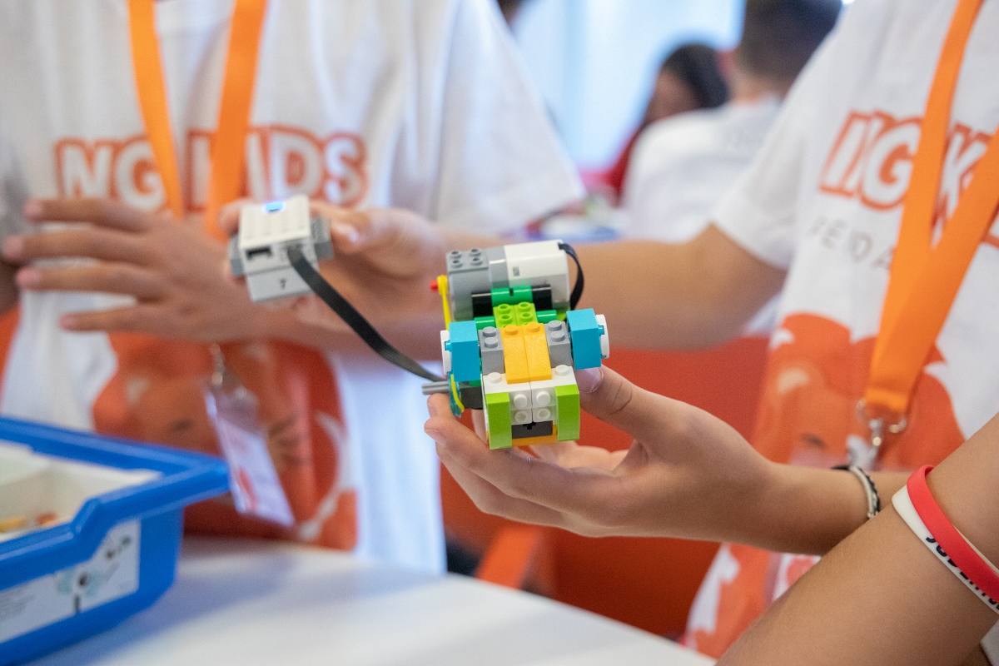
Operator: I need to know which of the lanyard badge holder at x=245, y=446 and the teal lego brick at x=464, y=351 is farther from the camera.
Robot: lanyard badge holder
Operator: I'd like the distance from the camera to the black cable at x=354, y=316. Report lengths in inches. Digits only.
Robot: 16.2
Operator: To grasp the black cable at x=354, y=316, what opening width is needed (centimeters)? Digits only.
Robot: 0.7
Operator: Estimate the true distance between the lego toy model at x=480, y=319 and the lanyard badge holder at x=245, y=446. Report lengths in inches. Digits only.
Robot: 9.3
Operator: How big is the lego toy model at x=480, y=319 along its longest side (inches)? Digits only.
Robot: 5.1
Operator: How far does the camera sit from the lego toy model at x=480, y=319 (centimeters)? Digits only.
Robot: 35.2
